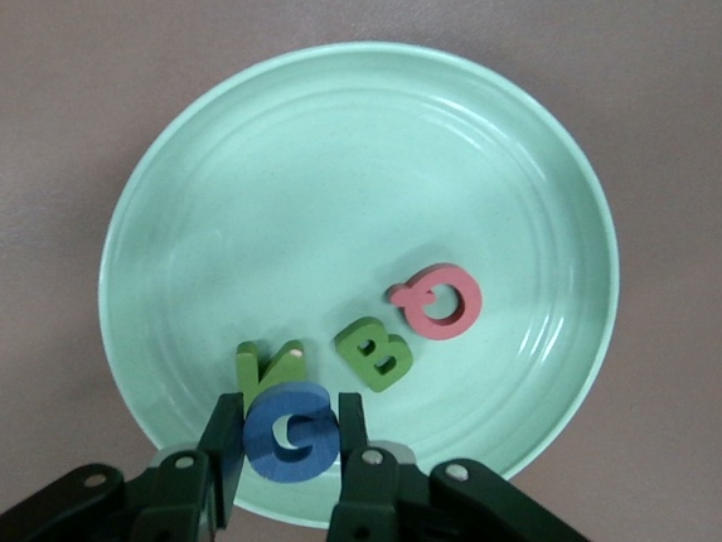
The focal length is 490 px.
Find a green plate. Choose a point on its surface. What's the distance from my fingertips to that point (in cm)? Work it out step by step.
Where the fingertips would meet: pixel (289, 419), depth ≈ 16.4 cm
Green plate: pixel (332, 189), depth ≈ 19.4 cm
Ahead = object depth - fingertip depth = 19.4 - 16.4 = 3.0 cm
Right of the fingertips ≈ 1.5 cm
Down from the fingertips ≈ -8.0 cm
Distance = sqrt(ahead^2 + right^2 + down^2) = sqrt(3.0^2 + 1.5^2 + (-8.0)^2) = 8.7 cm
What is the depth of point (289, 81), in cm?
17.0
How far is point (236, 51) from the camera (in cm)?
18.2
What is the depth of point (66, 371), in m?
0.213
